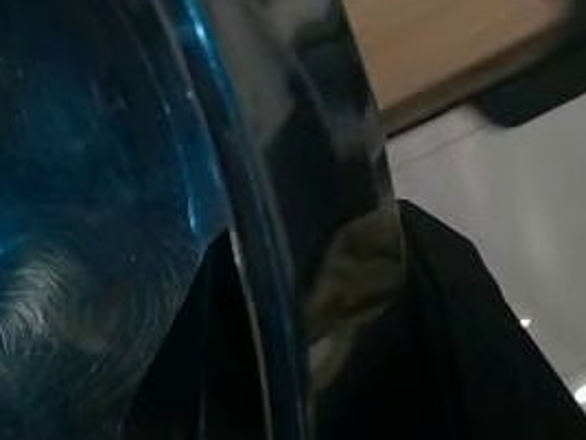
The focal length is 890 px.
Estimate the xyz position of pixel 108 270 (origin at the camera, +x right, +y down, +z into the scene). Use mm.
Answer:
(-25, 7, 121)

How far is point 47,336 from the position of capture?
0.433 ft

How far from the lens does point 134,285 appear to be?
119 mm

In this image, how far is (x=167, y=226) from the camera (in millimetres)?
111

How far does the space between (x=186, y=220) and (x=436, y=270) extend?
0.04 m

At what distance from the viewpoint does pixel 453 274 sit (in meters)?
0.08

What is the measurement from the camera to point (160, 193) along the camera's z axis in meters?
0.11

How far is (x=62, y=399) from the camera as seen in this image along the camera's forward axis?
132 millimetres

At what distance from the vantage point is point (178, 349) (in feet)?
0.25

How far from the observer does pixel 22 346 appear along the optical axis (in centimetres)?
13.5

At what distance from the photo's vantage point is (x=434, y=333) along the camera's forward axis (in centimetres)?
7.8

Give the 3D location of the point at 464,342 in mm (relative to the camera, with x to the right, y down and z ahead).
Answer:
(14, 10, 76)

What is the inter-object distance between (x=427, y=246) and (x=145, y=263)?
44 millimetres

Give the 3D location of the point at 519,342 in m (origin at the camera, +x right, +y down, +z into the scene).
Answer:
(0.019, 0.010, 0.080)
